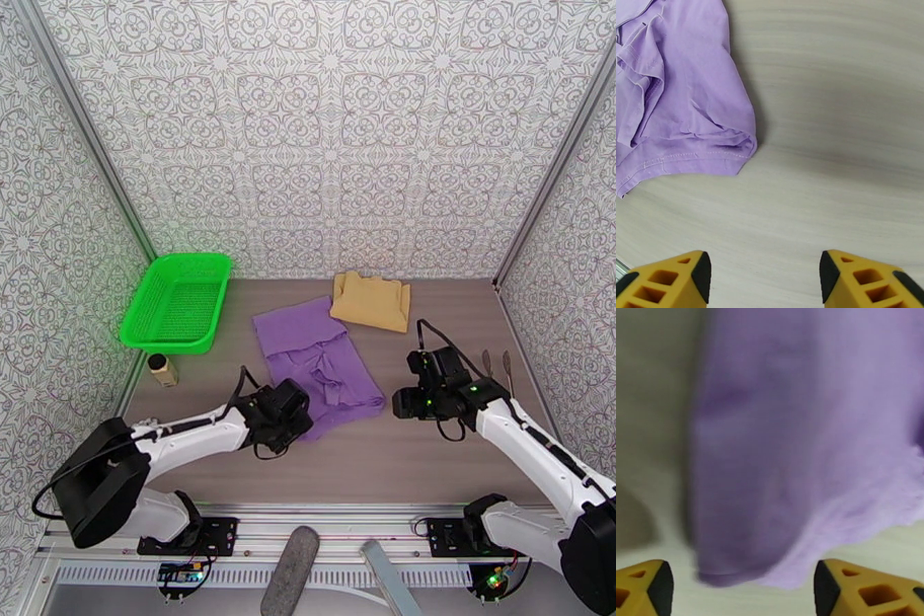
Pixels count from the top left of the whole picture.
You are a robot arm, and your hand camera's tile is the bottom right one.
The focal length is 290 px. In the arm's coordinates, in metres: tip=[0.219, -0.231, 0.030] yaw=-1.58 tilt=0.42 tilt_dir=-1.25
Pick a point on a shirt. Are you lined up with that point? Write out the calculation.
Shirt: pixel (835, 400)
Where the gripper would land: (729, 563)
Gap right in the image ≈ 0.047 m
Gap up in the image ≈ 0.054 m
Image right, in the arm's axes = (cos(yaw), sin(yaw)) = (cos(-1.58), sin(-1.58)) = (-0.009, -1.000)
Image up, in the arm's axes = (-sin(yaw), cos(yaw)) = (1.000, -0.009)
Move = gap right × image right + gap up × image up = 0.047 × (-0.009, -1.000) + 0.054 × (1.000, -0.009) = (0.054, -0.047) m
Target = tip + move = (0.219, -0.231) + (0.054, -0.047) = (0.273, -0.278) m
Distance to move = √(0.054² + (-0.047)²) = 0.072 m
Lined up (within 0.02 m)? 0.072 ≥ 0.02, so no
